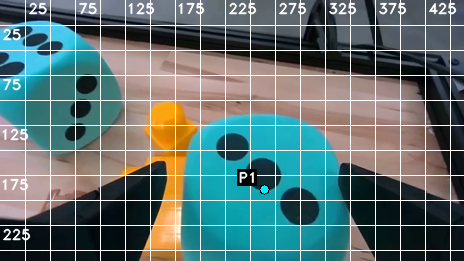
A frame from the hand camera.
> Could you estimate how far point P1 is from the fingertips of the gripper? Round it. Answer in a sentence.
Measured at the fingertips, my distance to point P1 is 1 centimetre.
